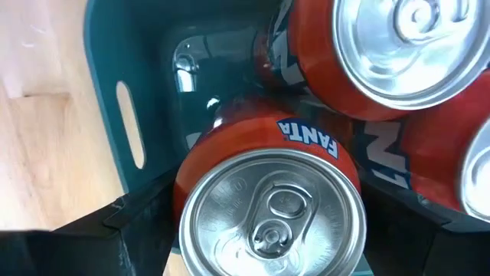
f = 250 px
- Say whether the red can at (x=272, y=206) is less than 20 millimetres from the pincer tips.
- No
